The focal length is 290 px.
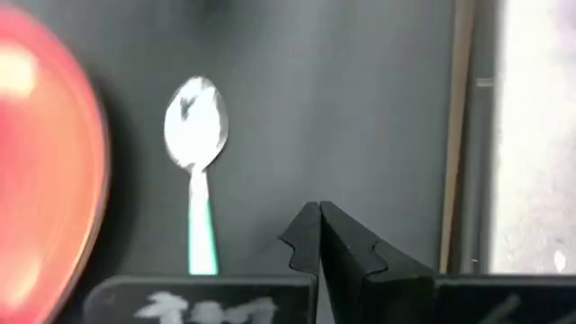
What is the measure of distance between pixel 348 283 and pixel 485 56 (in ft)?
0.79

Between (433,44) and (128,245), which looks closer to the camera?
(128,245)

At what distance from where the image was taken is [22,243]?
0.17 meters

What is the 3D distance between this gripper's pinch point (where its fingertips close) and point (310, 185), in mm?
101

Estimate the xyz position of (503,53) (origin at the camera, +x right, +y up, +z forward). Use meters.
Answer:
(0.173, 0.089, 0.233)

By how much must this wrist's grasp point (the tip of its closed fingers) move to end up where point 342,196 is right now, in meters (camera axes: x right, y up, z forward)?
(0.028, -0.005, 0.101)

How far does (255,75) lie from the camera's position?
0.738 feet

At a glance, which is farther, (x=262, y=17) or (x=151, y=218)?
(x=262, y=17)

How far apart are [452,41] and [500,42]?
3.6 centimetres

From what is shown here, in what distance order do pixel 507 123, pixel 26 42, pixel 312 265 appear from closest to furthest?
pixel 312 265 < pixel 26 42 < pixel 507 123

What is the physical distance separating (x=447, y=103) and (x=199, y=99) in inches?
7.65

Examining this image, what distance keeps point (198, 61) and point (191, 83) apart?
0.75 inches

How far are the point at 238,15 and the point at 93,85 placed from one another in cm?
12.3

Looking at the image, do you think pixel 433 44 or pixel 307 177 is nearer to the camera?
pixel 307 177

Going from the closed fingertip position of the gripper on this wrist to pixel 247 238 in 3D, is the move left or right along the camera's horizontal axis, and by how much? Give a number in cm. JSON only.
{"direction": "left", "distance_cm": 3.9}

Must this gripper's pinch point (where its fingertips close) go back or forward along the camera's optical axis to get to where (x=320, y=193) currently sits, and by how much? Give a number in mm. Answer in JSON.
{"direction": "forward", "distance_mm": 100}

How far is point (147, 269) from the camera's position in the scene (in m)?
0.19

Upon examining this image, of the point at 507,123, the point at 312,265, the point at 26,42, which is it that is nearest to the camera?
the point at 312,265

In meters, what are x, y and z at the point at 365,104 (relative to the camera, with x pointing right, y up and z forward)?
(0.060, 0.046, 0.226)

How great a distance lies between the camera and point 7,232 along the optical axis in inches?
7.00

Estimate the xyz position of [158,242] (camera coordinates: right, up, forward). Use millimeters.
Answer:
(-87, -53, 194)

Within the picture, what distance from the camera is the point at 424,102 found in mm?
230

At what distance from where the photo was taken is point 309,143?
0.710 feet

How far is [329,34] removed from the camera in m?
0.24

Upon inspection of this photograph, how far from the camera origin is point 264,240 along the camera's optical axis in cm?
20.0

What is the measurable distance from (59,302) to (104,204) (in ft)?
0.19

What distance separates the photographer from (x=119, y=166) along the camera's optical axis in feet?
0.67
